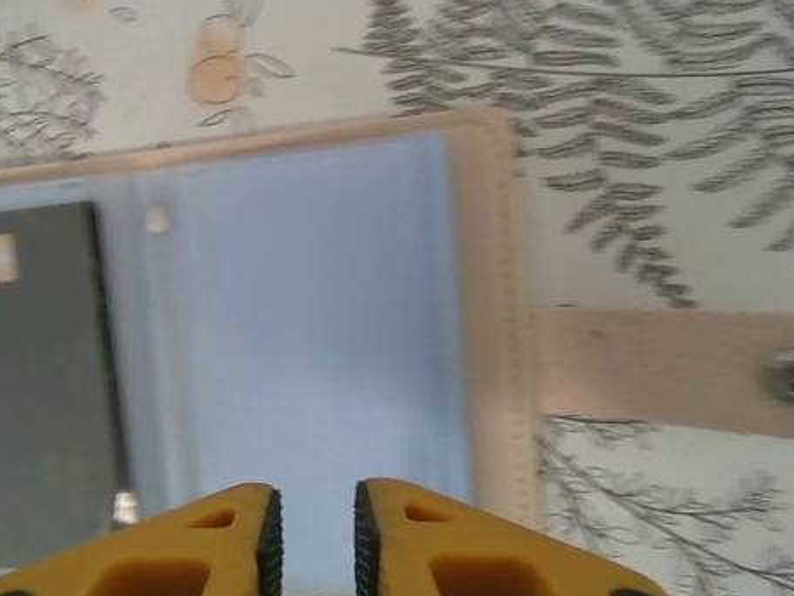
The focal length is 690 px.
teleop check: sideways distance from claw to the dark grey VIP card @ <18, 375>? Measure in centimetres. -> left by 7 centimeters
